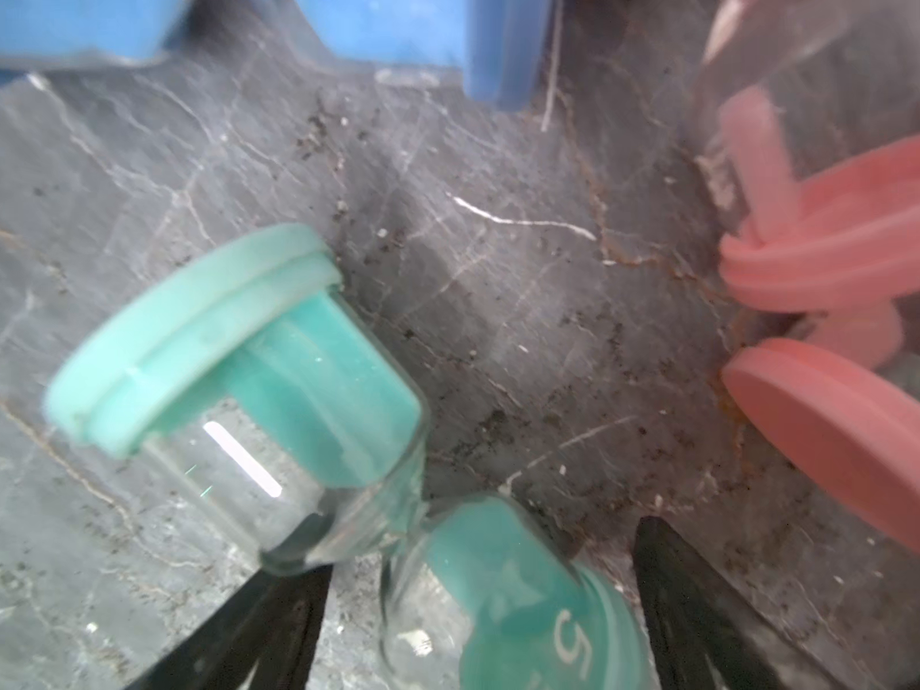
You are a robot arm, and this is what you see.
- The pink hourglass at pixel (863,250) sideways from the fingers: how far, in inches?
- 2.3 inches right
